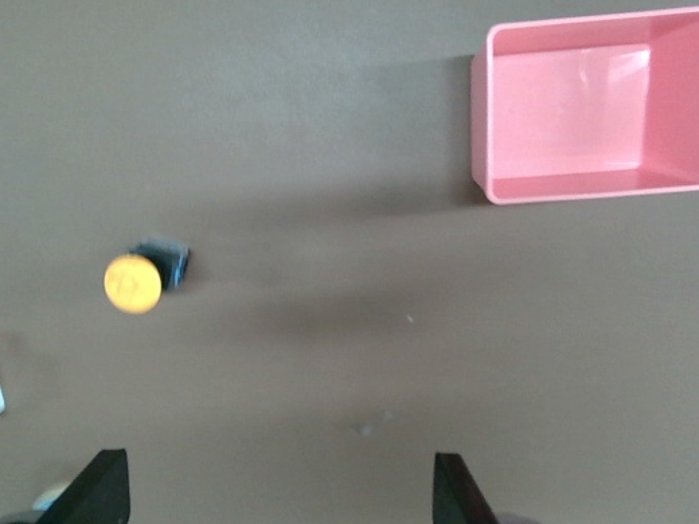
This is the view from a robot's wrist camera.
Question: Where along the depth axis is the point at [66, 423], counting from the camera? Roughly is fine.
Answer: 45cm

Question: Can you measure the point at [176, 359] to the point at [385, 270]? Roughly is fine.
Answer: 20cm

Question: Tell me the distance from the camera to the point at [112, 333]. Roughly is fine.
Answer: 43cm

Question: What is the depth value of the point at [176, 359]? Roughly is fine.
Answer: 44cm

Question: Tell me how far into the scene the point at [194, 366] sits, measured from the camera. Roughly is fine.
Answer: 44cm

